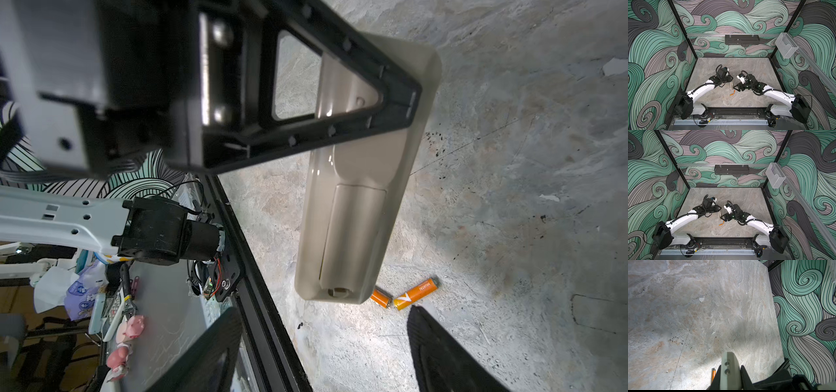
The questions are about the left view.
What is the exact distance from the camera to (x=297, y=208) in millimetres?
334

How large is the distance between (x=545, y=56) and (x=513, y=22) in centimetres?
5.6

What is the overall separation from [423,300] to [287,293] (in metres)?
0.175

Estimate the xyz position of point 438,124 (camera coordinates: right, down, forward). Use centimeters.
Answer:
(12.8, -7.1, 24.8)

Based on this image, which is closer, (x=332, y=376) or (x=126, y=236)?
(x=332, y=376)

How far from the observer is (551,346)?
0.507ft

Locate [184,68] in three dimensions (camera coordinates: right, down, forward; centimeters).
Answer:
(-3.9, -3.3, 6.2)

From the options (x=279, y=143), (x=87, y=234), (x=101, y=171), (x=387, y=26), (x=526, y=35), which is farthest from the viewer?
(x=387, y=26)

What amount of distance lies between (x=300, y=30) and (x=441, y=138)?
21.9 cm

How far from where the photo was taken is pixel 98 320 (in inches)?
23.41

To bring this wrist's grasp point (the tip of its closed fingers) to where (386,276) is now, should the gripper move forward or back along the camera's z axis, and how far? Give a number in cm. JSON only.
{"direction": "forward", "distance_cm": 13.8}

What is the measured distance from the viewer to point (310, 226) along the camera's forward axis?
0.110 metres

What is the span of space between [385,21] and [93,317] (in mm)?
947

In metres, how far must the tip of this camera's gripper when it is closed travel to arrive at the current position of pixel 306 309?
0.203

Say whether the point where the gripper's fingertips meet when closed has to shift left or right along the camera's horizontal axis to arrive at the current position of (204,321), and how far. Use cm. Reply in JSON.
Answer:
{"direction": "left", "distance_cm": 4.6}

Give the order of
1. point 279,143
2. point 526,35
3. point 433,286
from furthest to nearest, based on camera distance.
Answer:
1. point 526,35
2. point 433,286
3. point 279,143

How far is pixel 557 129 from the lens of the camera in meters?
0.187

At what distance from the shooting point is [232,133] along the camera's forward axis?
0.073 meters

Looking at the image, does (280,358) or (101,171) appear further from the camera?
(280,358)

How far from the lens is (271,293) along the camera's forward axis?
316 mm

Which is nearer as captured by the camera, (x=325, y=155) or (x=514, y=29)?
(x=325, y=155)

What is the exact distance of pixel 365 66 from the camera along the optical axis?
0.249 feet

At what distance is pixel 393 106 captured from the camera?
0.081m

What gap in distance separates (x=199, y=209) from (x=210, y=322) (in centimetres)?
22.9

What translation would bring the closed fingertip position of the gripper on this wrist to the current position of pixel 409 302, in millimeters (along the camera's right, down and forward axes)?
(82, 45, 112)

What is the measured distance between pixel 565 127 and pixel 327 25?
231mm

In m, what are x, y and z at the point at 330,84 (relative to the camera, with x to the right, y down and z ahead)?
(0.003, -0.039, 0.085)
